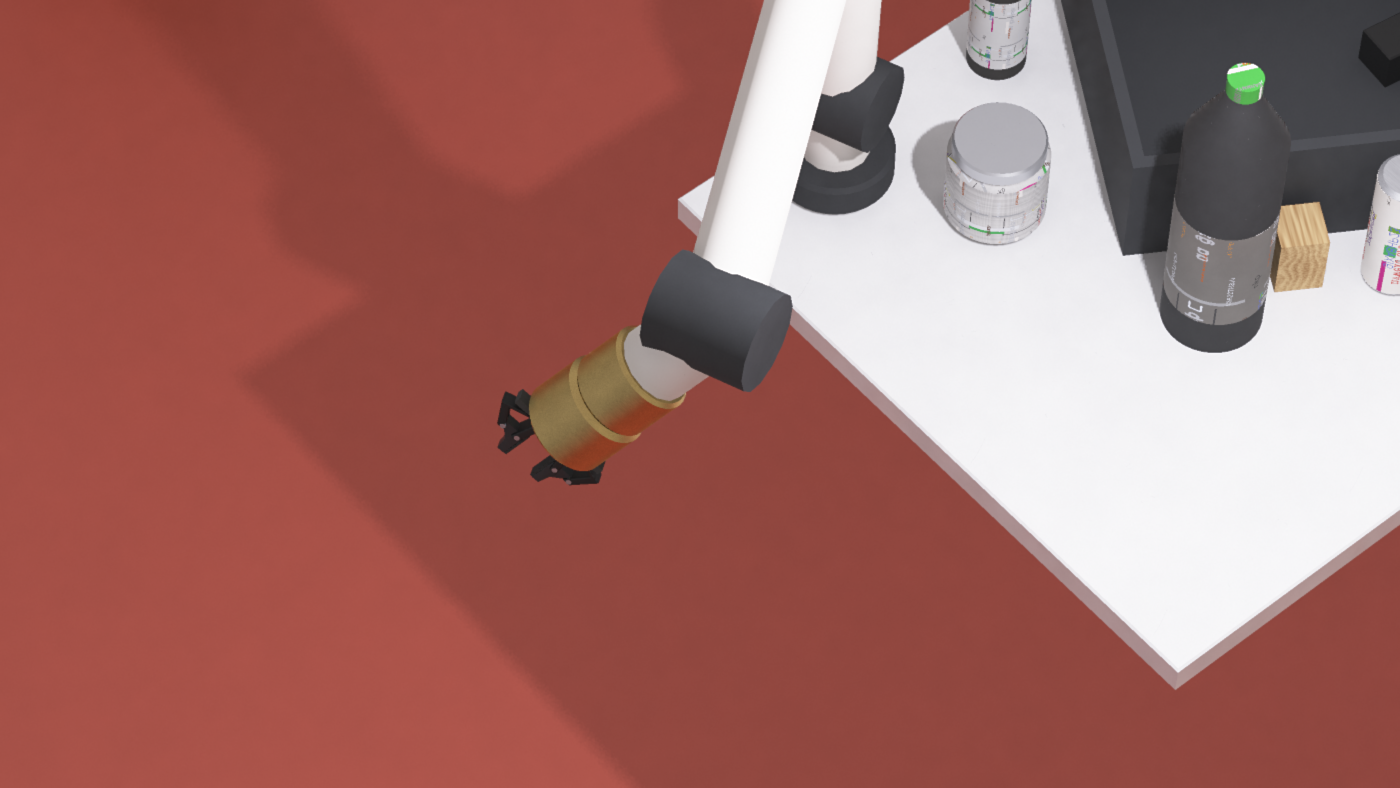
Prompt: the camera and the jar at column 997, row 173 less than 7.3 m apart?
Response: Yes.

Prompt: How far from the camera would you say the bottle at column 1225, row 217 is, in metres? A rough figure will do. Just the number.
Response: 4.0

Prompt: What depth would a depth sensor at the camera report for point column 1195, row 303, in metres? A rough figure will do. Just the number.
Response: 4.1

Prompt: Report the depth value at the block at column 1300, row 248. Give it in metres. A rough figure will do. Just the number.
Response: 4.2

